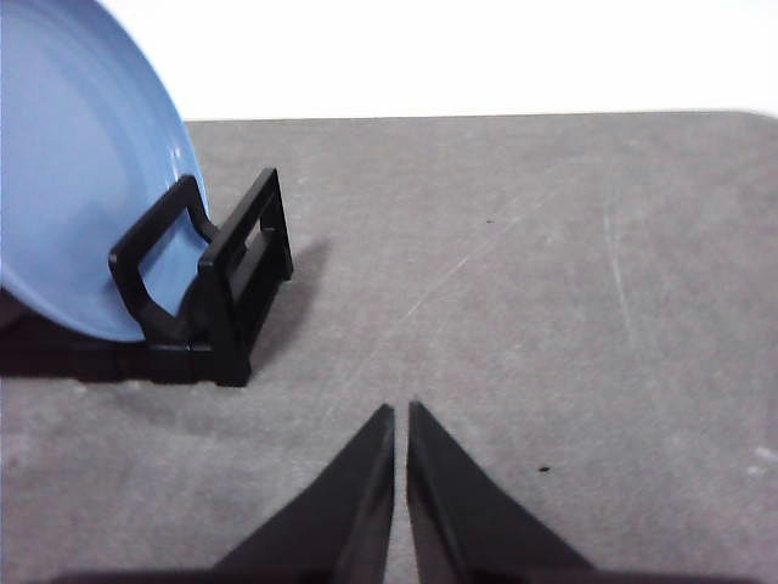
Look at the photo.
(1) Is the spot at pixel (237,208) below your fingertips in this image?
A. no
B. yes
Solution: A. no
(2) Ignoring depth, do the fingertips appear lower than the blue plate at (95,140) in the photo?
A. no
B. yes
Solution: B. yes
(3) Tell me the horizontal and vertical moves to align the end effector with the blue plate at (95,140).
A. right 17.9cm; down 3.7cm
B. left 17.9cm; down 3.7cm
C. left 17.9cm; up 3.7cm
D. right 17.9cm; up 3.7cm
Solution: C. left 17.9cm; up 3.7cm
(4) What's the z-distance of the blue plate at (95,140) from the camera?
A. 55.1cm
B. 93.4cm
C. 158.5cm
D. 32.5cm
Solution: D. 32.5cm
